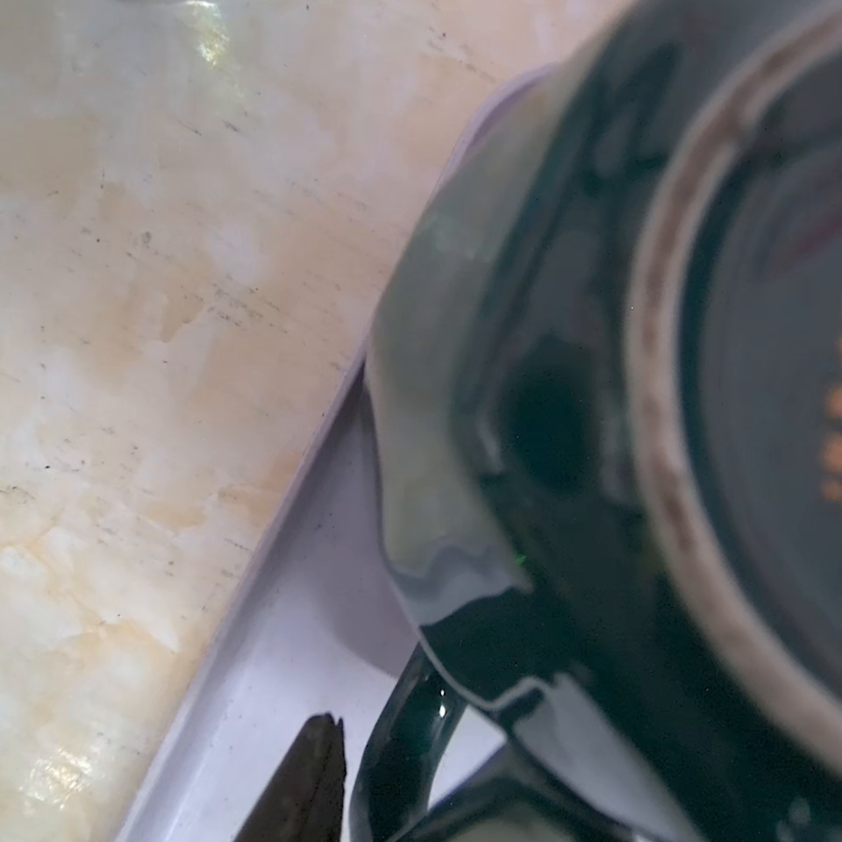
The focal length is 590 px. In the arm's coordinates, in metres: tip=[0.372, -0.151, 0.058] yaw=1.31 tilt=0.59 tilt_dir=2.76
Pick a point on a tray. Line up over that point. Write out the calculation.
Tray: at (314, 642)
Where the gripper would land: (424, 750)
Gap right in the image ≈ -0.022 m
Gap up in the image ≈ 0.006 m
Image right, in the arm's axes = (cos(yaw), sin(yaw)) = (cos(1.31), sin(1.31)) = (0.258, 0.966)
Image up, in the arm's axes = (-sin(yaw), cos(yaw)) = (-0.966, 0.258)
Move = gap right × image right + gap up × image up = -0.022 × (0.258, 0.966) + 0.006 × (-0.966, 0.258) = (-0.011, -0.020) m
New position = tip + move = (0.372, -0.151) + (-0.011, -0.020) = (0.361, -0.171) m
Length of the move = √((-0.011)² + (-0.020)²) = 0.023 m
Lined up already (within 0.02 m)? 0.023 ≥ 0.02, so no
